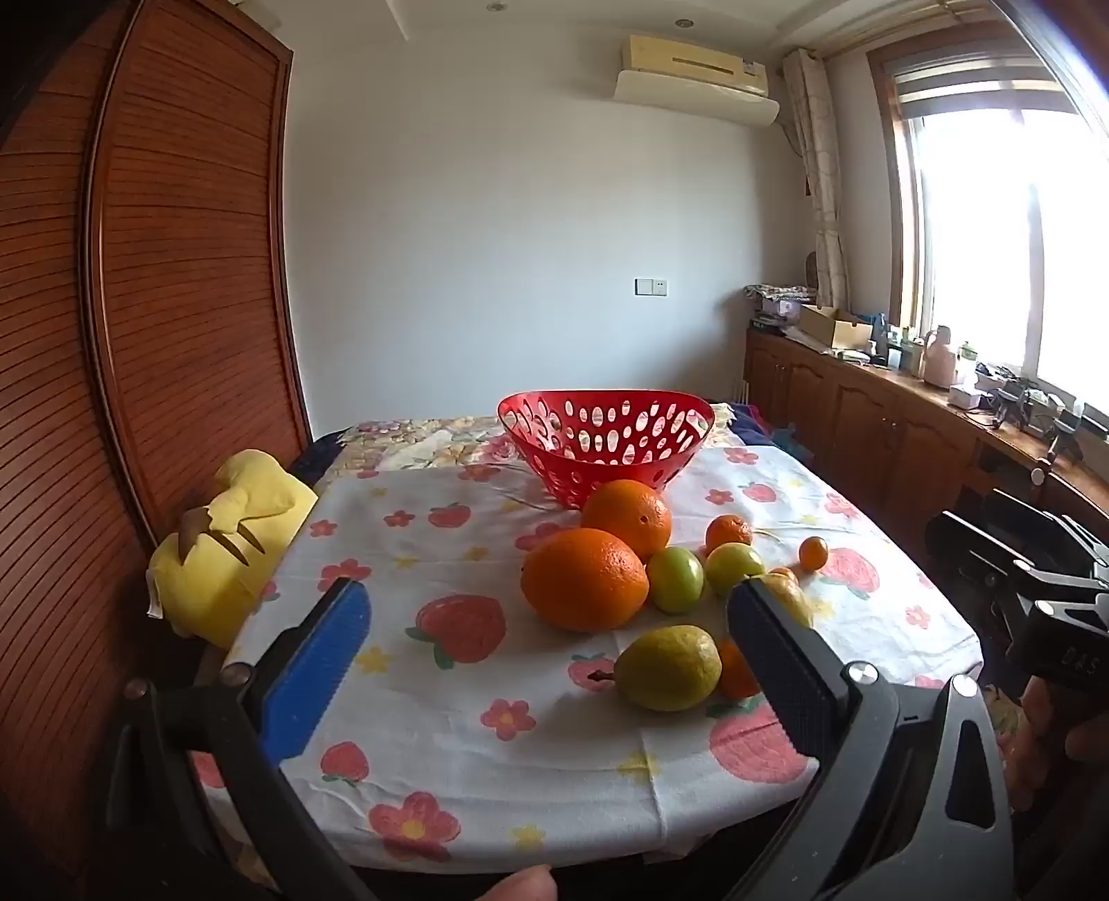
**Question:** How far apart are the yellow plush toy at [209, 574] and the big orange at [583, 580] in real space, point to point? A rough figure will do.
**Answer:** 20 inches

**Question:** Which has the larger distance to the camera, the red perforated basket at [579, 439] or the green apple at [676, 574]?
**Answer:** the red perforated basket

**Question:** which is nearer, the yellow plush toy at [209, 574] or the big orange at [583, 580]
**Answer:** the big orange

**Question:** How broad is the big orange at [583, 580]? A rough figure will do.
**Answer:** 3 inches

